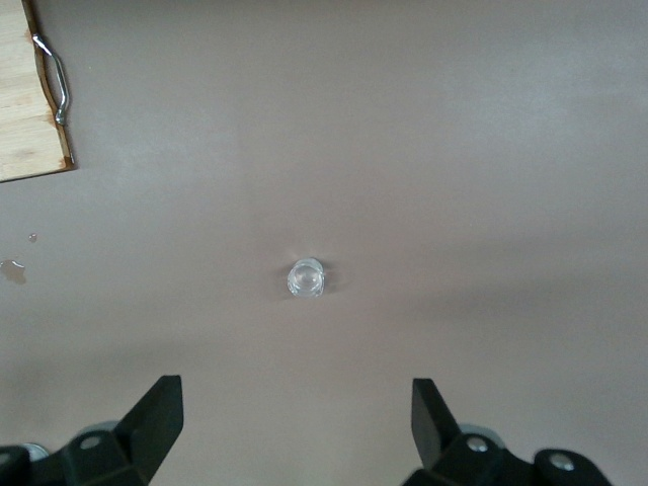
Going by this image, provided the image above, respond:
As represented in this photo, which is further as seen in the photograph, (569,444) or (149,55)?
(569,444)

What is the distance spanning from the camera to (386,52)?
0.53 metres

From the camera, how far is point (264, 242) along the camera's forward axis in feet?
1.87

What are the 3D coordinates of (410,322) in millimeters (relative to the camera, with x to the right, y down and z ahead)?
(126, 117, 588)

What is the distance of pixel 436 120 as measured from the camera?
53.9 cm

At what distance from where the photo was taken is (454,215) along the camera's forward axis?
56.0cm

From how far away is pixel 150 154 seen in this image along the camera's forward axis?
0.55 meters

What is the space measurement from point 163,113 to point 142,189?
0.11m

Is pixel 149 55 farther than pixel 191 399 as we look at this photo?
No

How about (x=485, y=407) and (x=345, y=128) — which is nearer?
(x=345, y=128)

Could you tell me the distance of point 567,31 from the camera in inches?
20.40

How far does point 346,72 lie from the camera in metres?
0.53

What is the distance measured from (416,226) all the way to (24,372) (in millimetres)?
645

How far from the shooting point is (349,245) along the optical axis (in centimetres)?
57.0

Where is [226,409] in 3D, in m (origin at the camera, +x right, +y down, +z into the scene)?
(-0.158, 0.260, 0.616)

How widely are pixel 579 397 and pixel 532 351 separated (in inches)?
4.36

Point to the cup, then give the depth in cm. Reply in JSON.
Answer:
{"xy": [307, 278], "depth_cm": 56.0}

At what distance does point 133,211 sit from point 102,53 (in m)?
0.22
